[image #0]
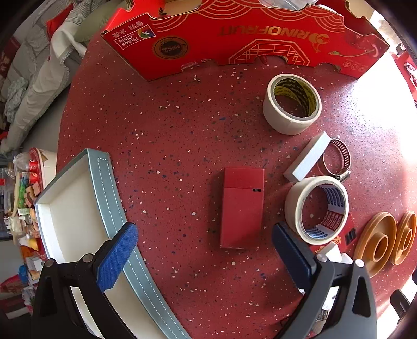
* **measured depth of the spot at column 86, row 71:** 6.4 in
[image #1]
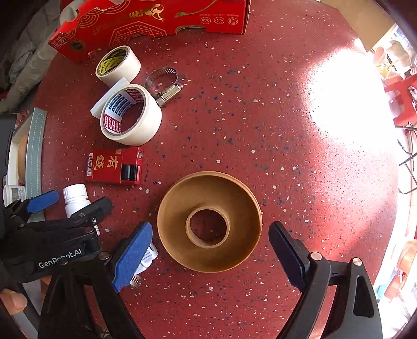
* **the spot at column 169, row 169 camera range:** 7.6 in
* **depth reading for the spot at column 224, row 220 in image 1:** 6.9 in
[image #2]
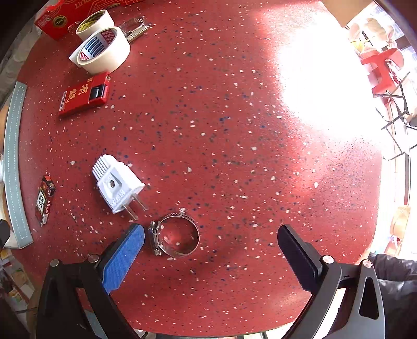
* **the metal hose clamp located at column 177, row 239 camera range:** 5.0 in
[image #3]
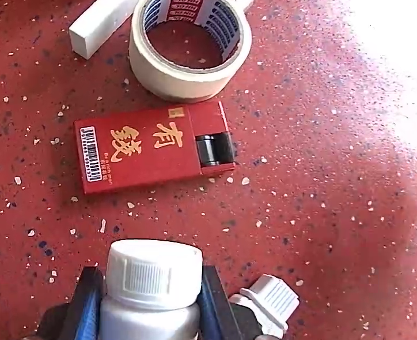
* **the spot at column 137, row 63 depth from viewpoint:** 6.8 in
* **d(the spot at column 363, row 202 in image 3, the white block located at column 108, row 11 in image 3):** 7.3 in
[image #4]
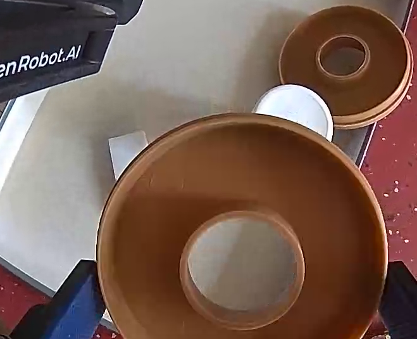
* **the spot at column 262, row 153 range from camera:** 4.2 in
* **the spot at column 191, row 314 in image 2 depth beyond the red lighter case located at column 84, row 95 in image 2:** 1.1 in
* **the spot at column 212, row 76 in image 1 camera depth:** 7.5 in
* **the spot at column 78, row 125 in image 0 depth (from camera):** 6.4 in
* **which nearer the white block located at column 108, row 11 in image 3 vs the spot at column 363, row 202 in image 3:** the white block located at column 108, row 11 in image 3
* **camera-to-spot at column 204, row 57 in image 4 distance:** 10.0 in
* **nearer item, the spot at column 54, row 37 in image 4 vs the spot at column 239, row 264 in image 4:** the spot at column 54, row 37 in image 4
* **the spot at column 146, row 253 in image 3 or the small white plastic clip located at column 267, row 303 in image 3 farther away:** the small white plastic clip located at column 267, row 303 in image 3
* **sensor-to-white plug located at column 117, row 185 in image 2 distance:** 4.2 in
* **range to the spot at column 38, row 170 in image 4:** 9.8 in
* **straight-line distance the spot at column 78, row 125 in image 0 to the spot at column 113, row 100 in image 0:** 2.7 in
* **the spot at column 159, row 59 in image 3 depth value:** 6.3 in
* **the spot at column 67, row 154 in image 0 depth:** 6.4 in
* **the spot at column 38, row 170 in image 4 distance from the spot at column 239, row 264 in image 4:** 5.8 in
